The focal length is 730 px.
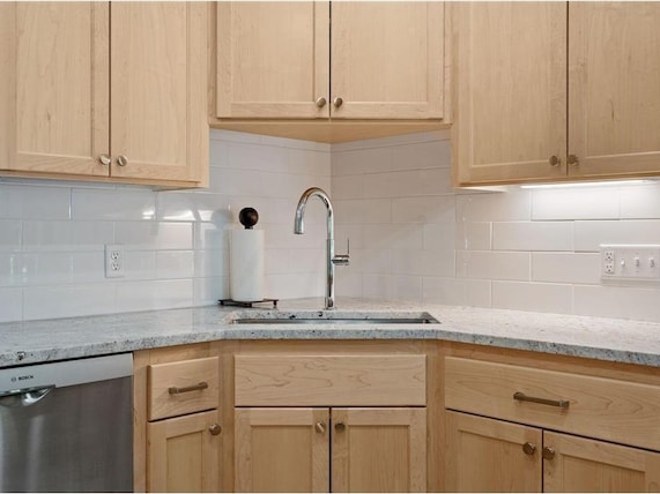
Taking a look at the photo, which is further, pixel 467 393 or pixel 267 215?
pixel 267 215

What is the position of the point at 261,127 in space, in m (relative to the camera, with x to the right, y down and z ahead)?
(-0.24, -0.42, 2.56)

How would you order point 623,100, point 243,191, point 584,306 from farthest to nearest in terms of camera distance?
point 243,191 > point 584,306 > point 623,100

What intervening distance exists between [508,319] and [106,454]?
4.14 ft

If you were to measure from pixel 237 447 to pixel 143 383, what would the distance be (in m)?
0.36

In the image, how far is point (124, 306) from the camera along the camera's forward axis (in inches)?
98.9

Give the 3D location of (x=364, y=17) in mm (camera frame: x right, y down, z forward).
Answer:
(117, -773, 2456)

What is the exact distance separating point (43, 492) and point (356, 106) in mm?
1493

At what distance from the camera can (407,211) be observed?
9.44 feet

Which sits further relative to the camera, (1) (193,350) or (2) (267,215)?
(2) (267,215)

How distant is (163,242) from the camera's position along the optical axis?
2.62 metres

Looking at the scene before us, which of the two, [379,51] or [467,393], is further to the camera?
[379,51]

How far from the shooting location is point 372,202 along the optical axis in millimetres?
2997

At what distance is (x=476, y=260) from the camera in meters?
2.67

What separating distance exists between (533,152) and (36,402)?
1.54 metres

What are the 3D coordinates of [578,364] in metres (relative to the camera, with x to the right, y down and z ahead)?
(0.62, 0.29, 1.82)

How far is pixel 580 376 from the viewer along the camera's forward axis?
71.4 inches

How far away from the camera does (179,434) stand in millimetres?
2024

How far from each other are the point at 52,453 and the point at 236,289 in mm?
1047

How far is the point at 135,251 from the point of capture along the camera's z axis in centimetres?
254

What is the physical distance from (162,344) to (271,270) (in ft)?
3.28

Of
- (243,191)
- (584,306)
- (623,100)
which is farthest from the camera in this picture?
(243,191)

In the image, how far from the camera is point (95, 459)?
73.0 inches
